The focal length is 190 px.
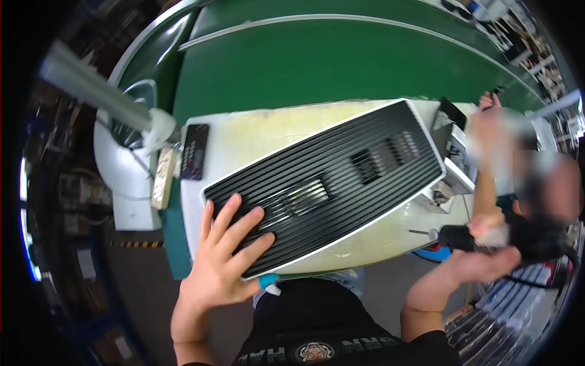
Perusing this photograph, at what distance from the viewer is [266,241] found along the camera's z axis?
207 mm

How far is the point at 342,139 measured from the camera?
0.782ft

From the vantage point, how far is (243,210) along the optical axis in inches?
9.19

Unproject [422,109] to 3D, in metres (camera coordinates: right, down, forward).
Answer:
(0.335, -0.202, 0.434)

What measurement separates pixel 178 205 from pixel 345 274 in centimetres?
51.0

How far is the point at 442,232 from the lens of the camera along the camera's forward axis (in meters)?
0.202

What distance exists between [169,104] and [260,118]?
35.9 cm

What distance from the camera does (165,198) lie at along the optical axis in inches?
16.20

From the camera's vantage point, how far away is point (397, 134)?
0.246 meters

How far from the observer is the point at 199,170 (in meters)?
0.432

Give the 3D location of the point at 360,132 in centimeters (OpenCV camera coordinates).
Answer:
(7.5, -6.4, 24.1)

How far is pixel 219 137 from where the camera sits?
440 millimetres

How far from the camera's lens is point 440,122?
17.69 inches

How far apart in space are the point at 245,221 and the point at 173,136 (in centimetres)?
42.1

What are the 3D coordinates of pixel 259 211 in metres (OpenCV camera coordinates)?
(-0.055, 0.038, 0.215)

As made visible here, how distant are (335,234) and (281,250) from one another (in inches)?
2.79
